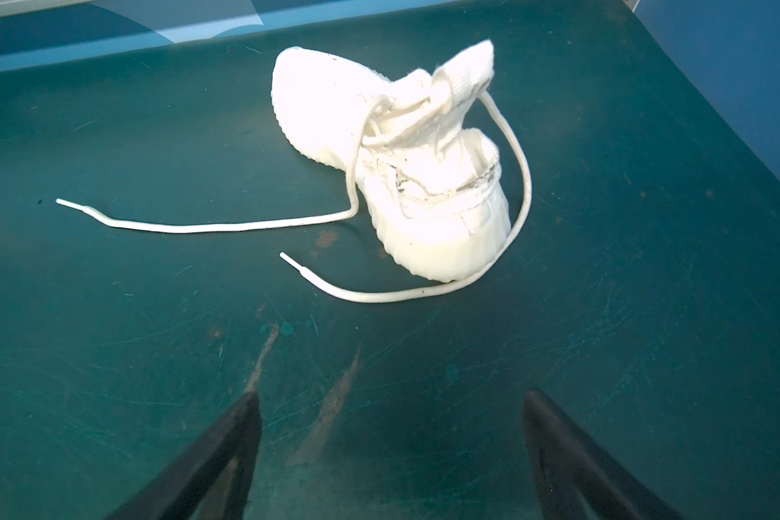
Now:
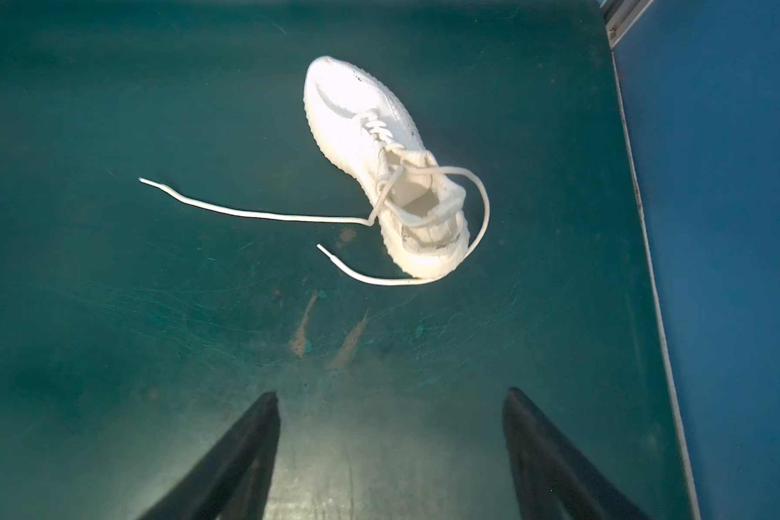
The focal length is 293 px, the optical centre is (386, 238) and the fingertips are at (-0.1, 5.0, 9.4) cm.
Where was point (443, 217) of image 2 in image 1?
[458, 138]
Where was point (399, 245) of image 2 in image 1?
[396, 219]
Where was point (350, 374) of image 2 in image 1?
[331, 473]
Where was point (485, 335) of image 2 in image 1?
[573, 370]
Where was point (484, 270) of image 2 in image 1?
[544, 261]
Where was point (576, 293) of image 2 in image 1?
[713, 280]
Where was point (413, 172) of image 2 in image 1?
[405, 105]
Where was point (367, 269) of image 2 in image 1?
[355, 282]
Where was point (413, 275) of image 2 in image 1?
[429, 275]
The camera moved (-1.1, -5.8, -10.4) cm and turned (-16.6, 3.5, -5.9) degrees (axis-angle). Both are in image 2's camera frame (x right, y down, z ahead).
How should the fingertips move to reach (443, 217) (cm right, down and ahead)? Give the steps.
Match in image 1: (458, 138)
Lens distortion: small
Without the rotation = (458, 138) rotated by (16.6, -3.5, 5.9) degrees = (465, 41)
Disparity in y = 41 - 217 = -176 px
Pixels from centre = 41 - 238 = -197 px
Depth = (focal length × move down - pixels from centre × move ahead) / disparity = (293 × (-5.8) - (-197) × (-10.4)) / (-176) = (-1699.4 - 2048.8) / (-176) = -3748.2 / (-176) = 21.3 cm
Right of the camera = (x - centre x) × depth / focal length = (443 - 386) × 21.3 / 293 = 4.1 cm
Down from the camera = (y - centre y) × depth / focal length = (217 - 238) × 21.3 / 293 = -1.5 cm
From the fingertips = (right, down, depth) - fingertips = (4.1, -1.5, 21.3) - (-0.1, 5.0, 9.4) = (4.2, -6.5, 11.9) cm
Would closing now pinch that exact spot? no
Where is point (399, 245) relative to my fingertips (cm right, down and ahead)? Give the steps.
Match in image 1: (396, 219)
Lens distortion: small
Without the rotation = (396, 219) rotated by (16.6, -3.5, 5.9) degrees = (385, 130)
Disparity in y = 130 - 245 = -115 px
Pixels from centre = 130 - 238 = -108 px
Depth = (focal length × move down - pixels from centre × move ahead) / disparity = (293 × (-5.8) - (-108) × (-10.4)) / (-115) = (-1699.4 - 1123.2) / (-115) = -2822.6 / (-115) = 24.5 cm
Right of the camera = (x - centre x) × depth / focal length = (399 - 386) × 24.5 / 293 = 1.1 cm
Down from the camera = (y - centre y) × depth / focal length = (245 - 238) × 24.5 / 293 = 0.6 cm
From the fingertips = (right, down, depth) - fingertips = (1.1, 0.6, 24.5) - (-0.1, 5.0, 9.4) = (1.2, -4.4, 15.1) cm
Would closing now pinch that exact spot? no
